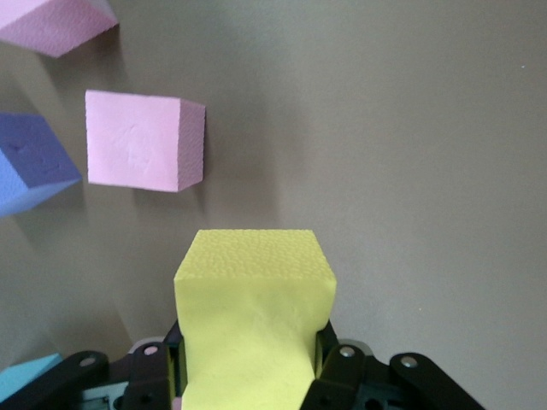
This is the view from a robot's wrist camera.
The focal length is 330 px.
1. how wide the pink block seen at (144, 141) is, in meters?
0.082 meters.
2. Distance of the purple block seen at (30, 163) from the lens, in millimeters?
239 millimeters.
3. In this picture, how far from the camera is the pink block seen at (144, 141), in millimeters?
215 millimeters.
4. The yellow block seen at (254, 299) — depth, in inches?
4.9 inches.
